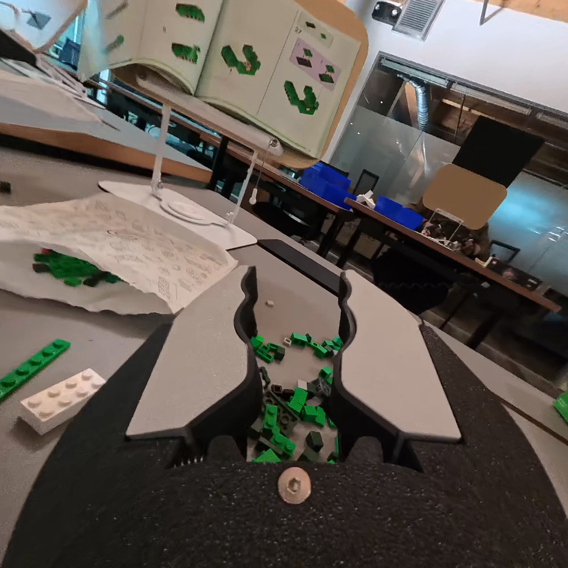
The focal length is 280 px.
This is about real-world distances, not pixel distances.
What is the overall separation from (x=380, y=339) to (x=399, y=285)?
166.5cm

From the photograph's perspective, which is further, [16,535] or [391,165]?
[391,165]

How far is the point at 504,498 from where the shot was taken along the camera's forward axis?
0.158ft

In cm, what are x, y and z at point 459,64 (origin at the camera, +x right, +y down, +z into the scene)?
(193.9, -239.1, 303.6)

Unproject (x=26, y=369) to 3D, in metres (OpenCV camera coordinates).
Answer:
(-0.135, 0.046, 0.154)

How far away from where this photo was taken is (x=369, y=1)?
331.3 cm

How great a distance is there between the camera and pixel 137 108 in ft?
8.335

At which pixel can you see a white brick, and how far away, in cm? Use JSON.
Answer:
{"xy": [59, 401], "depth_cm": 14.1}

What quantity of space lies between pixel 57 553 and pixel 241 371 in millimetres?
43

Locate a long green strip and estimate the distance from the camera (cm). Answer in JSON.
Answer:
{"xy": [14, 379], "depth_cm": 14.7}

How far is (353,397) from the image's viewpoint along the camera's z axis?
6.8 cm

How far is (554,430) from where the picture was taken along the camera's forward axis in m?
0.363

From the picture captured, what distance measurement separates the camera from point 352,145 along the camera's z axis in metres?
3.771

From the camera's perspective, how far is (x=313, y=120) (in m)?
0.424

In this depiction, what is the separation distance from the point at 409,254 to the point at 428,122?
9.190 feet

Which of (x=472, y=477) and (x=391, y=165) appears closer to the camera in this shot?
(x=472, y=477)

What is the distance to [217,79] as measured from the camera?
39.6 cm

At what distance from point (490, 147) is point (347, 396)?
1652 mm

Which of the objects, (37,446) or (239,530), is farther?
(37,446)
